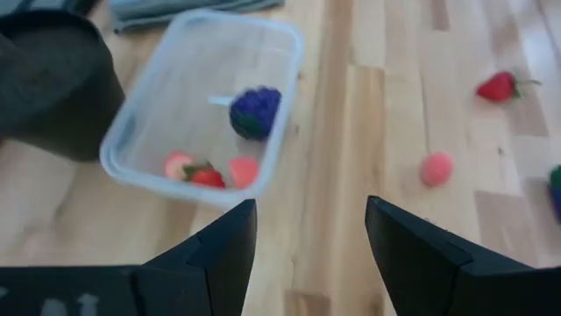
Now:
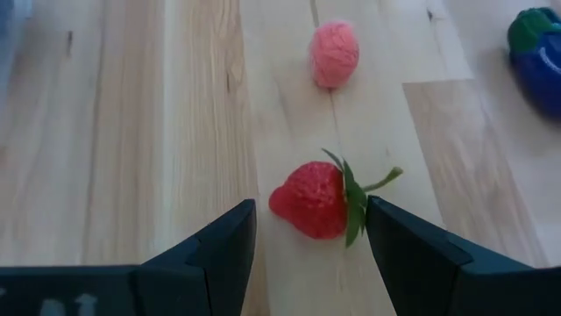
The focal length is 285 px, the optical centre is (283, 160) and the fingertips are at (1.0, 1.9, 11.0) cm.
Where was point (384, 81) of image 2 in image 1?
[463, 186]
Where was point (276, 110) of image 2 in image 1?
[399, 190]
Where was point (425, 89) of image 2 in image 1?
[489, 197]
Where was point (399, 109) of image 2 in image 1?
[469, 205]
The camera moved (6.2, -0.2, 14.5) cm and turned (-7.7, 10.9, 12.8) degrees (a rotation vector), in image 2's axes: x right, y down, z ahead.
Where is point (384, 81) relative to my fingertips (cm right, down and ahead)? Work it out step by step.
Same point in image 1: (463, 186)
Lens distortion: small
Corrected for the turn = (463, 186) rotated by (7.7, -10.9, -12.8) degrees = (393, 116)
Disparity in y = 116 - 81 = 35 px
Pixels from centre = 116 - 160 = -44 px
Depth = (focal length * move down - pixels from centre * move ahead) / disparity = (285 * (-0.2) - (-44) * 14.5) / 35 = (-57 - (-638)) / 35 = 581 / 35 = 16.6 cm
Right of the camera = (x - centre x) * depth / focal length = (384 - 283) * 16.6 / 285 = 5.9 cm
Down from the camera = (y - centre y) * depth / focal length = (81 - 160) * 16.6 / 285 = -4.6 cm
From the fingertips = (right, down, depth) - fingertips = (5.9, -4.6, 16.6) - (1.0, 1.9, 11.0) = (4.9, -6.5, 5.6) cm
Would closing now pinch that exact spot? no
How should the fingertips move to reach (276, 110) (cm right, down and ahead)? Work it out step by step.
Same point in image 1: (399, 190)
Lens distortion: small
Corrected for the turn = (399, 190) rotated by (7.7, -10.9, -12.8) degrees = (339, 132)
Disparity in x = 339 - 276 = 63 px
Pixels from centre = 339 - 283 = 56 px
Depth = (focal length * move right - pixels from centre * move ahead) / disparity = (285 * 6.2 - 56 * 14.5) / 63 = (1767 - 812) / 63 = 955 / 63 = 15.2 cm
Right of the camera = (x - centre x) * depth / focal length = (276 - 283) * 15.2 / 285 = -0.4 cm
Down from the camera = (y - centre y) * depth / focal length = (110 - 160) * 15.2 / 285 = -2.7 cm
From the fingertips = (right, down, depth) - fingertips = (-0.4, -2.7, 15.2) - (1.0, 1.9, 11.0) = (-1.4, -4.6, 4.2) cm
Would closing now pinch that exact spot? no
